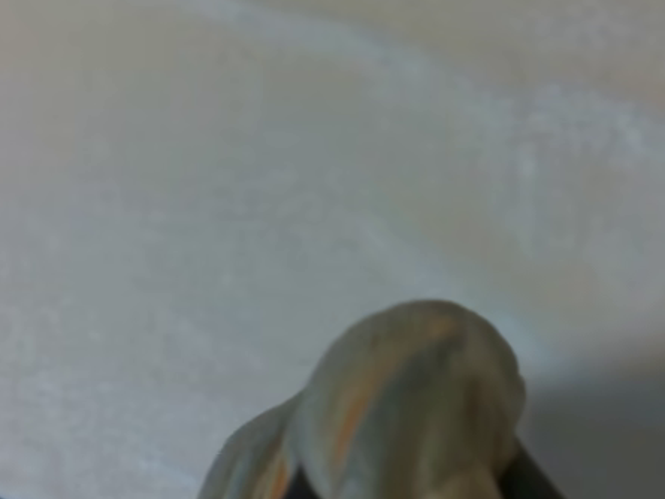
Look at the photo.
Distance from camera: which is greater, point (594, 323) or point (245, 247)? Reply in plain English. Of point (594, 323) and point (245, 247), the camera is farther from point (245, 247).
depth from camera for point (483, 93)
Reply in plain English. Point (483, 93) lies at roughly 23.7cm from the camera.
I need to know: is point (278, 111) over 10cm from the camera? Answer yes or no. Yes.
